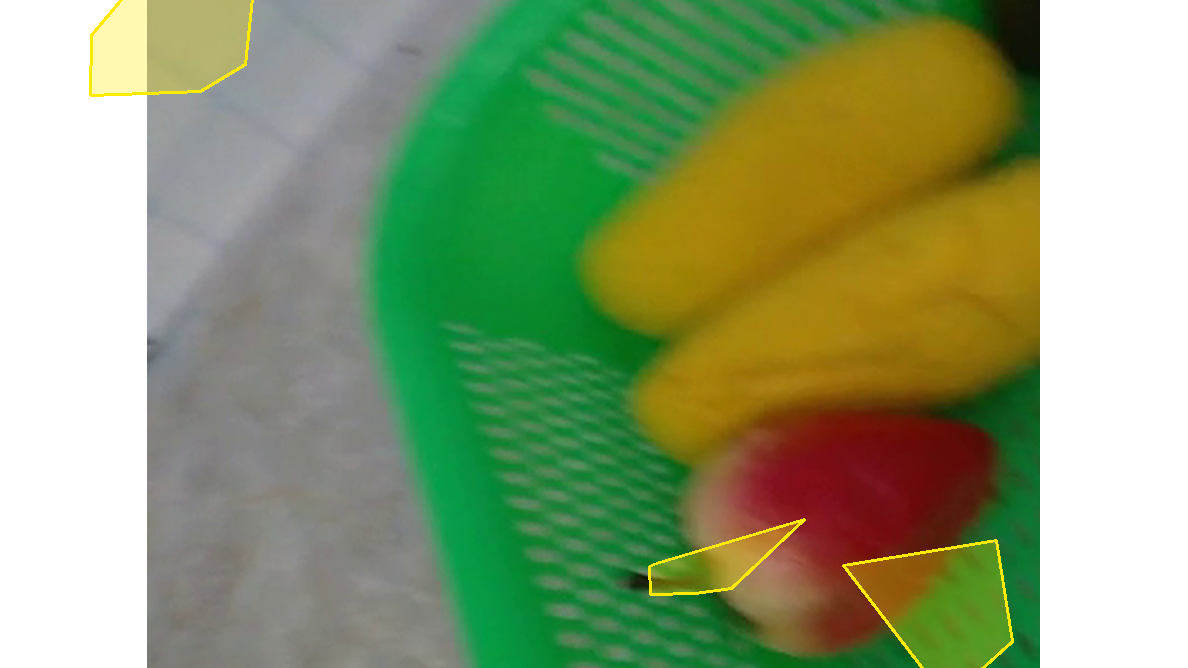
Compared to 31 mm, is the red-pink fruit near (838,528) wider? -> Yes
